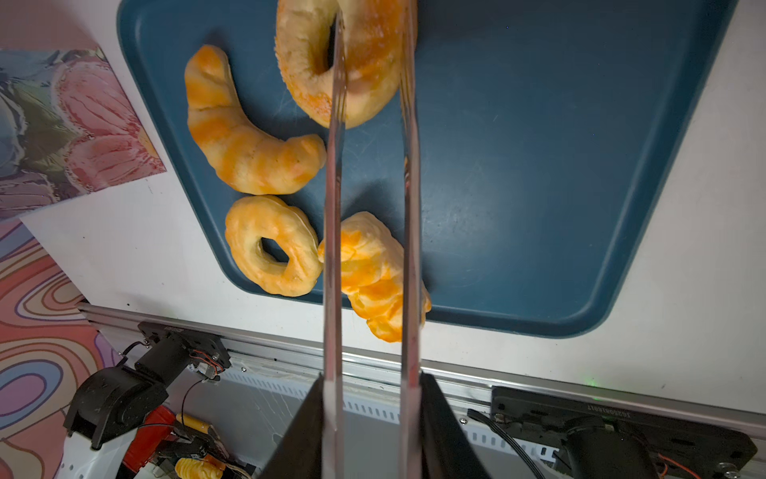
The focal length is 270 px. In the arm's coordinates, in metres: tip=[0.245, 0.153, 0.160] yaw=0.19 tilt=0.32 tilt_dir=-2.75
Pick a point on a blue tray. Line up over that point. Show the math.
Blue tray: pixel (559, 88)
Spot straight below the gripper: (430, 213)
Gap right in the image: about 0.066 m
Gap up in the image: about 0.085 m
Image right, in the arm's axes = (cos(yaw), sin(yaw)) = (cos(0.19), sin(0.19)) = (0.982, 0.189)
Image up, in the arm's axes = (-sin(yaw), cos(yaw)) = (-0.189, 0.982)
Move = gap right * image right + gap up * image up = 0.066 * (0.982, 0.189) + 0.085 * (-0.189, 0.982) = (0.049, 0.096) m
Target = tip + move = (0.245, 0.153) + (0.049, 0.096) = (0.294, 0.249) m
Distance to move = sqrt(0.049^2 + 0.096^2) = 0.108 m
Lined up before moving (within 0.02 m)? 0.108 >= 0.02, so no
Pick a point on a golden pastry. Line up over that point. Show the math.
Golden pastry: pixel (261, 165)
Spot straight below the gripper: (430, 213)
Gap right in the image: about -0.125 m
Gap up in the image: about 0.035 m
Image right, in the arm's axes = (cos(yaw), sin(yaw)) = (cos(0.19), sin(0.19)) = (0.982, 0.189)
Image up, in the arm's axes = (-sin(yaw), cos(yaw)) = (-0.189, 0.982)
Move = gap right * image right + gap up * image up = -0.125 * (0.982, 0.189) + 0.035 * (-0.189, 0.982) = (-0.129, 0.011) m
Target = tip + move = (0.245, 0.153) + (-0.129, 0.011) = (0.116, 0.164) m
Distance to move = sqrt((-0.129)^2 + 0.011^2) = 0.129 m
Lined up before moving (within 0.02 m)? 0.129 >= 0.02, so no
